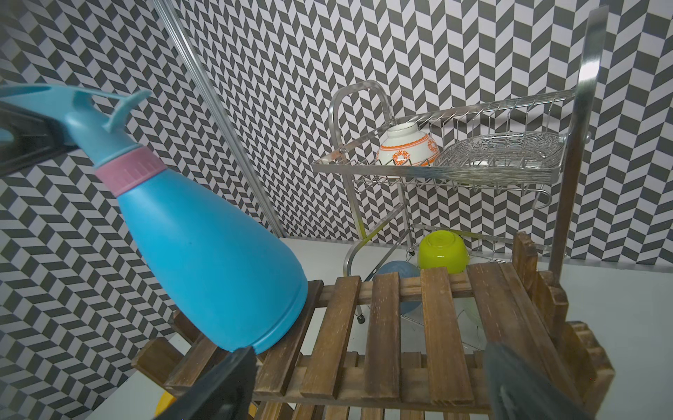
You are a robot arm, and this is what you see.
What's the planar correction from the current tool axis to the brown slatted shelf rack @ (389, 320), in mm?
right: 25; down: 55
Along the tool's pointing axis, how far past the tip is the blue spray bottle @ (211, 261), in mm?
69
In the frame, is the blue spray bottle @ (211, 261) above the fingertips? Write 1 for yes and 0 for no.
1
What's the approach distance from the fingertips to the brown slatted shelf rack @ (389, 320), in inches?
2.5
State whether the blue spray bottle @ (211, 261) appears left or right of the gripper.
left
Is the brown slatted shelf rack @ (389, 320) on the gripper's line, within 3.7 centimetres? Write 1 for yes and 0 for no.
0
